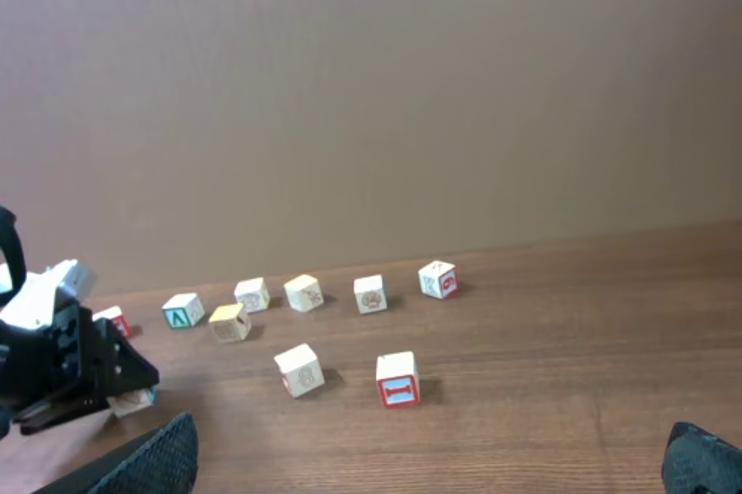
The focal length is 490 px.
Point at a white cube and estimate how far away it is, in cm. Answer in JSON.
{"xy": [297, 363], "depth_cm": 41.0}
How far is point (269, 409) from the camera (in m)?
0.406
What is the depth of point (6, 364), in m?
0.321
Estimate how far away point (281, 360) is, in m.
0.416
